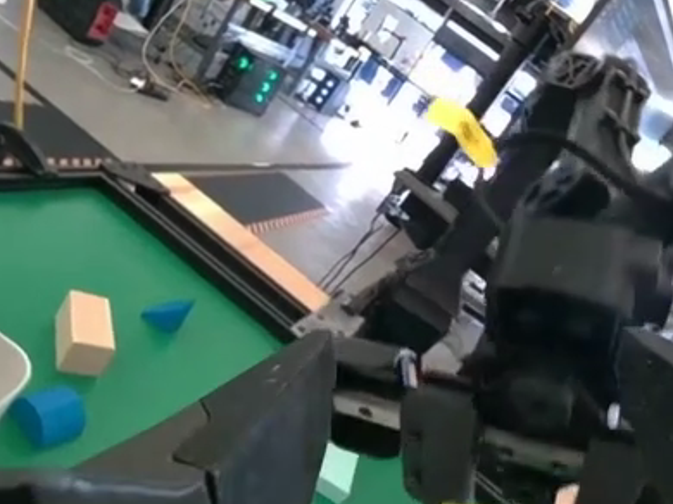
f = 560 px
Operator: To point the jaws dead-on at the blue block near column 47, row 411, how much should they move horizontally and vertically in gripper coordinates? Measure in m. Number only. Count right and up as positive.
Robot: -0.244, -0.151
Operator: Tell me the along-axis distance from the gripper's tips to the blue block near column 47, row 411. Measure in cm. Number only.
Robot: 19.7
